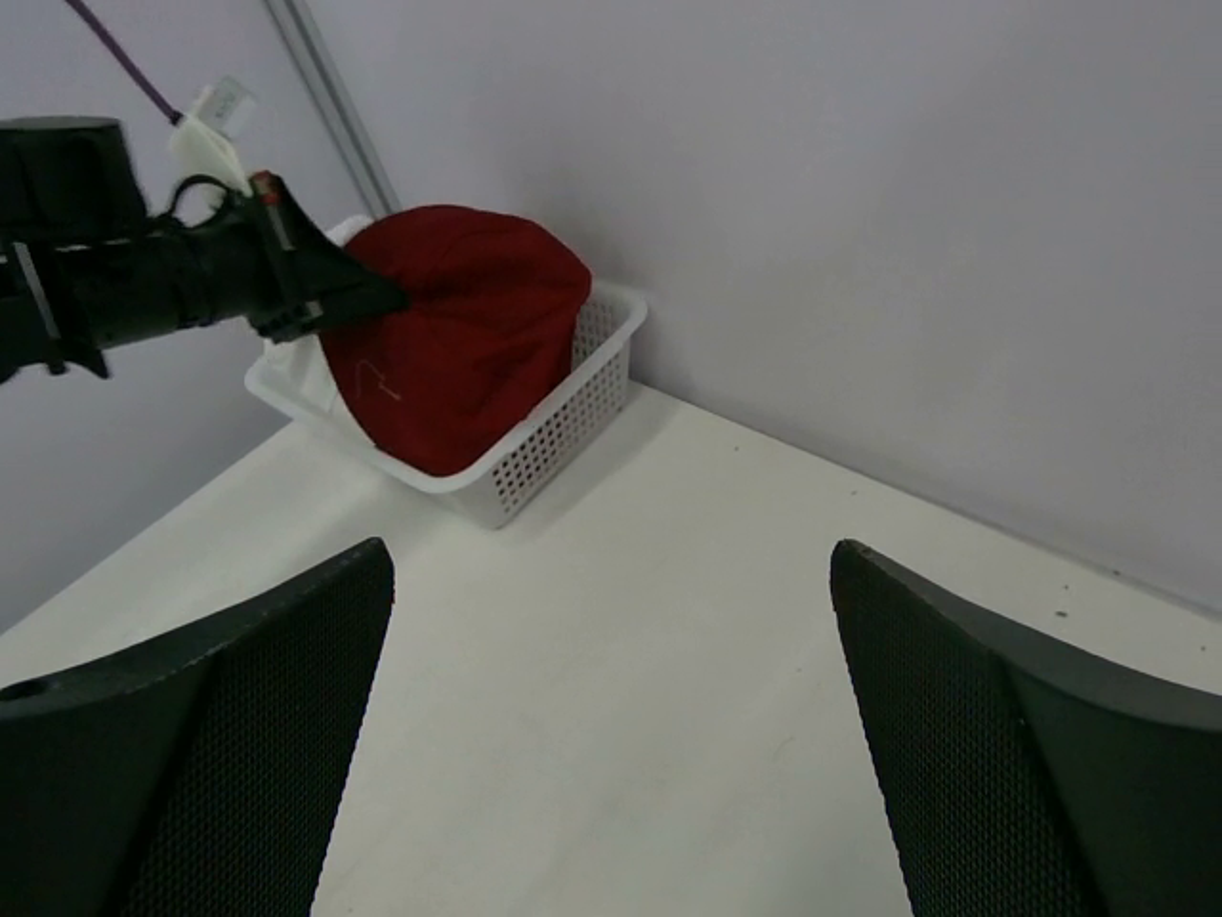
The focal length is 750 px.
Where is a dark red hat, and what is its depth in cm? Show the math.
Pixel: (440, 377)
Endpoints: (414, 467), (484, 213)
Apparent span = sqrt((484 - 414)^2 + (467 - 213)^2) = 263 px
True span ≈ 20.9 cm
Depth = focal length * true span / apparent span = 750 * 20.9 / 263 = 59.6 cm
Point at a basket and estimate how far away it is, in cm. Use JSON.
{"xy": [291, 377], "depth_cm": 67.2}
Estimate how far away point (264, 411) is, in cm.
88.3
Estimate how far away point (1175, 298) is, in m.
0.371
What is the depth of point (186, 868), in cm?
7.9
